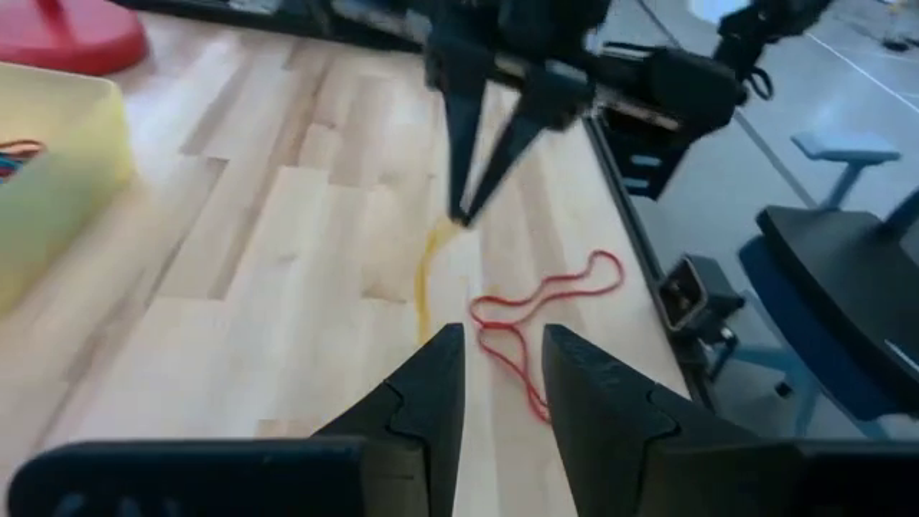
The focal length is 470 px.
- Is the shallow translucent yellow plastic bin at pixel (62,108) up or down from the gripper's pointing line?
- Up.
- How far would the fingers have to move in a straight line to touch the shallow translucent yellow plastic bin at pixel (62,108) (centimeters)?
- 42.5 cm.
